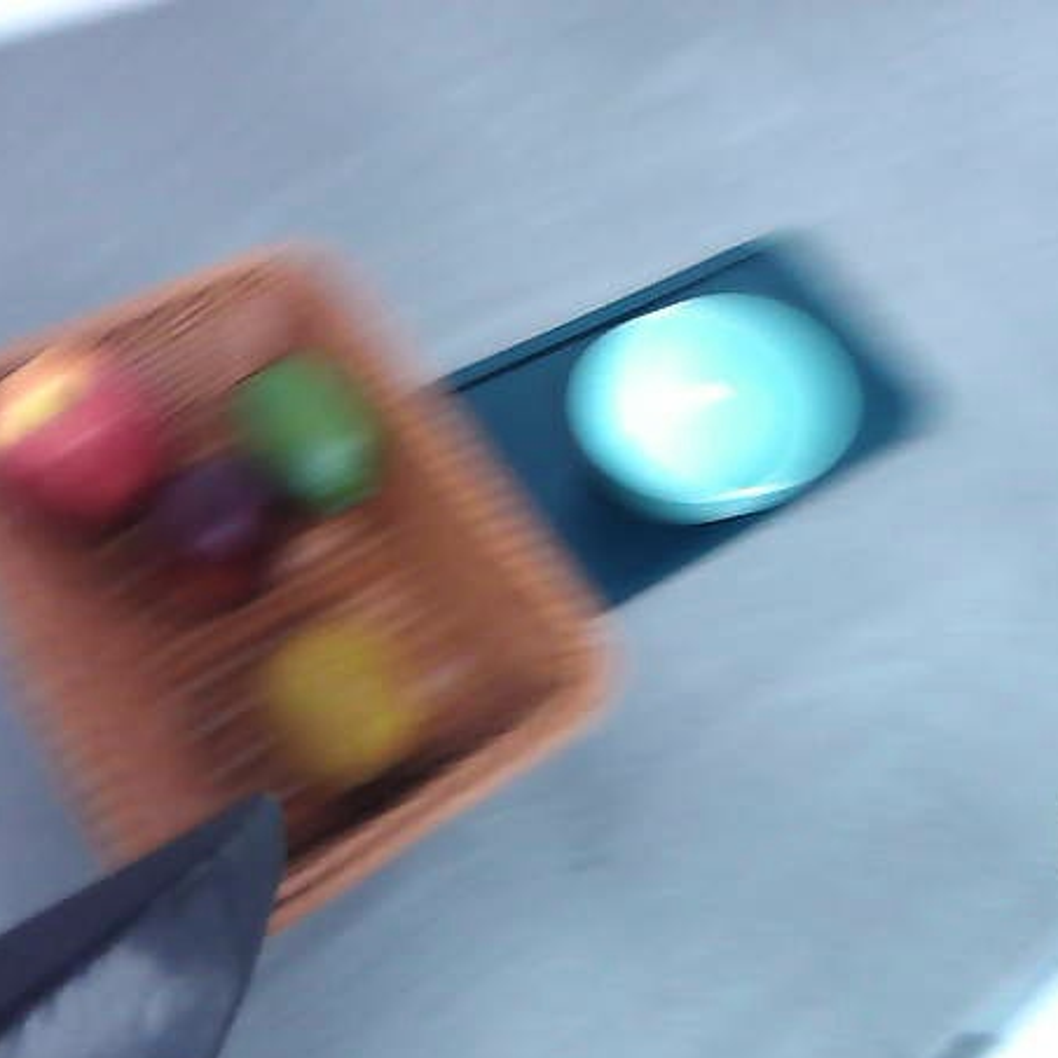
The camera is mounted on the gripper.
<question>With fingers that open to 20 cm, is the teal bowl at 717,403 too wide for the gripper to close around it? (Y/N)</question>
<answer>N</answer>
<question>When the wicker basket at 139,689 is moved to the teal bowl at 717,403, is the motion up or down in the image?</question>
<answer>up</answer>
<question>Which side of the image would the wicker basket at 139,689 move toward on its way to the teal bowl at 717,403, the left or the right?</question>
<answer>right</answer>
